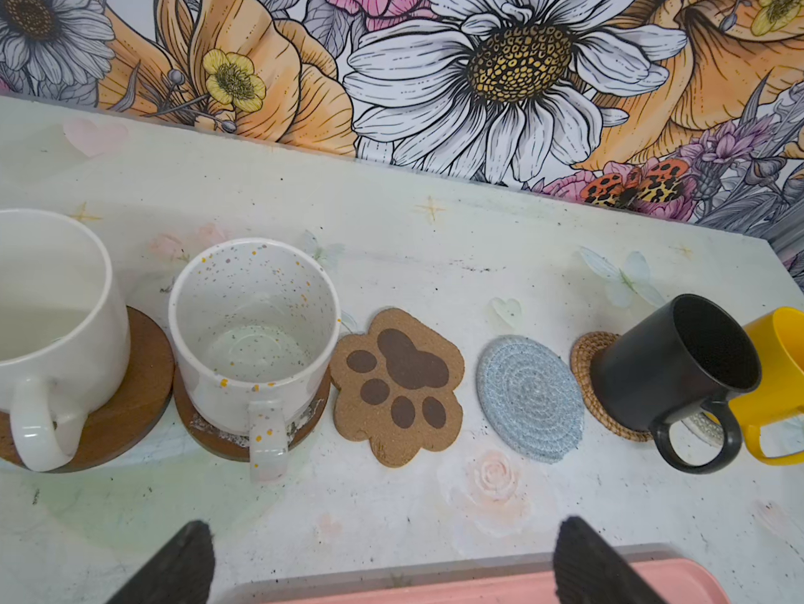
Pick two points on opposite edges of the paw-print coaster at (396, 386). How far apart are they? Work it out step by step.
True size ≈ 11.4 cm
Opposite edges: (361, 441), (438, 333)
Apparent size = √((438 - 361)² + (441 - 333)²) = 133 px
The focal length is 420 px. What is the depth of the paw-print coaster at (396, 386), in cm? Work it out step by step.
Distance from the camera = focal length · true size / apparent size = 420 · 11.4 / 133 = 36.0 cm
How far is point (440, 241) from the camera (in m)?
0.449
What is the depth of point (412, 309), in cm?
39.3
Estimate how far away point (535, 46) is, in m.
0.420
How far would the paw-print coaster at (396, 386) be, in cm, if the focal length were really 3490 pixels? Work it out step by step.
Distance from the camera = focal length · true size / apparent size = 3490 · 11.4 / 133 = 299.1 cm
